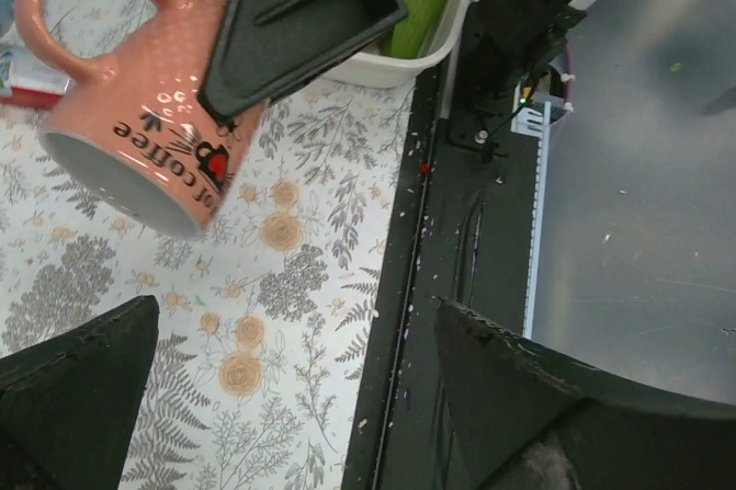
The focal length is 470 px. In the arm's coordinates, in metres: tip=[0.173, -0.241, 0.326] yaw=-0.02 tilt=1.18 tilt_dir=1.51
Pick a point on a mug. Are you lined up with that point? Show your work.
Mug: pixel (131, 134)
Spot straight below the gripper: (267, 366)
Error right in the image ≈ -0.052 m
Error up in the image ≈ 0.053 m
Image right, in the arm's axes = (cos(yaw), sin(yaw)) = (cos(-0.02), sin(-0.02)) = (1.000, -0.020)
Image up, in the arm's axes = (-sin(yaw), cos(yaw)) = (0.020, 1.000)
Move = error right × image right + error up × image up = -0.052 × (1.000, -0.020) + 0.053 × (0.020, 1.000) = (-0.051, 0.054) m
Goal = tip + move = (0.173, -0.241) + (-0.051, 0.054) = (0.122, -0.187) m
Length of the move = √((-0.051)² + 0.054²) = 0.074 m
Lined up (within 0.02 m)? 0.074 ≥ 0.02, so no
